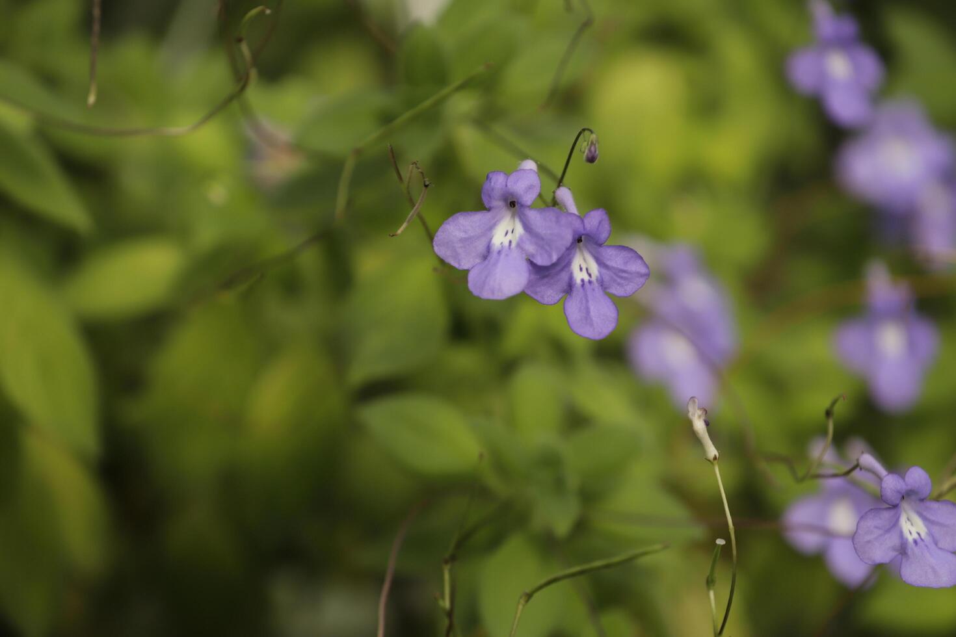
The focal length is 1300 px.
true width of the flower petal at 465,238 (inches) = 0.4
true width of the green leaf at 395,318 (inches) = 1.0
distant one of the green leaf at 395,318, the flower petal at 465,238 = green leaf
